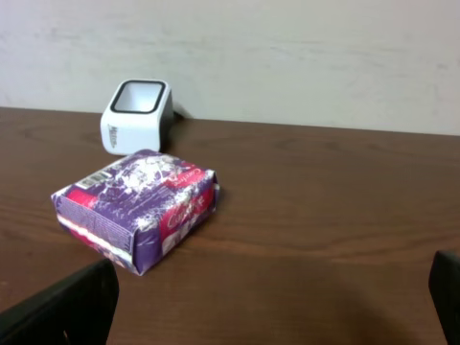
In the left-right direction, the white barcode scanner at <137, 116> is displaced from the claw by 0.193 metres to the left.
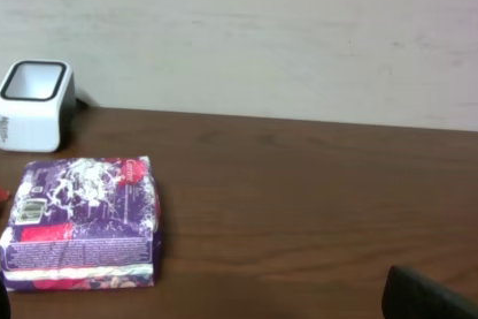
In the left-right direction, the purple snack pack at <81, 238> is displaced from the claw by 0.079 metres to the left.
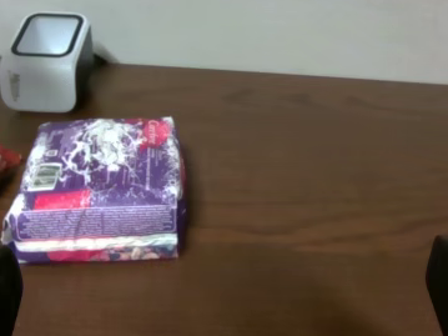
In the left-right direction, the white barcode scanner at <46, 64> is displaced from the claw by 0.192 metres to the left.
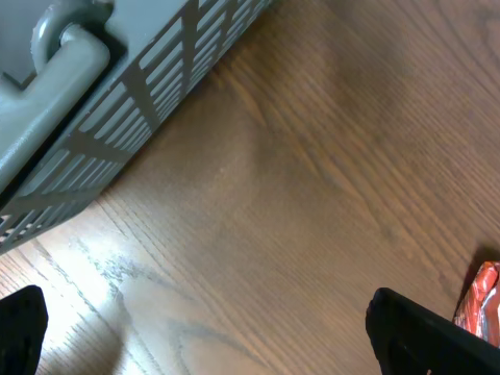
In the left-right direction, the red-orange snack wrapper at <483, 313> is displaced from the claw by 0.272 metres to the right.
